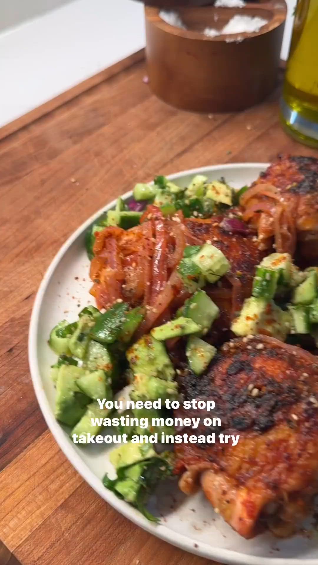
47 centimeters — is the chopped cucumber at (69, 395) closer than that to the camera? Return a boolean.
True
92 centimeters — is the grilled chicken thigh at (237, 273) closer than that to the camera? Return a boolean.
True
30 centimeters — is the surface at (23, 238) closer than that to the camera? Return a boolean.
False
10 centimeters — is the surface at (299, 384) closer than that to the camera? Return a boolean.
False
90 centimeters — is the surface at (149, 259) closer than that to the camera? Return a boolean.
True
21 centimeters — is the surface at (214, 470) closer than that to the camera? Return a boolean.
False
